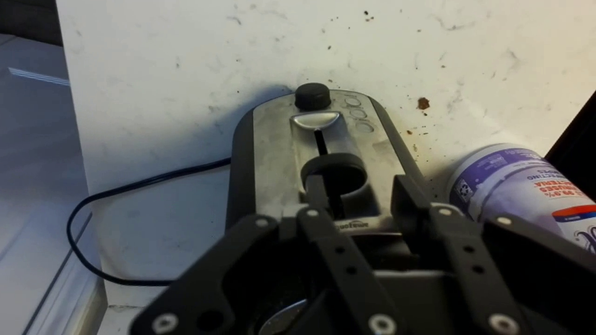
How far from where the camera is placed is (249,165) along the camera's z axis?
232mm

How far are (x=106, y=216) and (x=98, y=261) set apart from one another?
0.154 metres

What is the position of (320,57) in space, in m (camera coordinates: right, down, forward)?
(0.017, -0.096, 0.295)

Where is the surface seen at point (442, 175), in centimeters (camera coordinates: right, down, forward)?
(16.1, 0.7, 38.8)

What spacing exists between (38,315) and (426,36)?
0.586m

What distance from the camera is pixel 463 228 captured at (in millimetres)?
116

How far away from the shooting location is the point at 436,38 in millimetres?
295

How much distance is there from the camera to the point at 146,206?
37.8 centimetres

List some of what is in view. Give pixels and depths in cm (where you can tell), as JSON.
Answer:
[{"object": "dark dial", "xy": [312, 97], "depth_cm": 25.9}, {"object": "power cord", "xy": [154, 180]}]

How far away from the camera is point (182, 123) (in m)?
0.321

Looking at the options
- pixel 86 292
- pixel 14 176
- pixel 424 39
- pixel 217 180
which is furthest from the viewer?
pixel 14 176

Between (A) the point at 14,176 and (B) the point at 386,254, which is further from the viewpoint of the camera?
(A) the point at 14,176

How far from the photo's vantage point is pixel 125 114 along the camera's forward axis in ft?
1.018

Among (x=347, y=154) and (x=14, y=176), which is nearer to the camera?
(x=347, y=154)

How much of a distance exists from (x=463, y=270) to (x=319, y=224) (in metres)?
0.048

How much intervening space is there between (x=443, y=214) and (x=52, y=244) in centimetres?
63.7

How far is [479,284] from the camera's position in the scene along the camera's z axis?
0.082 meters

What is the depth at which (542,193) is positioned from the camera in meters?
0.303
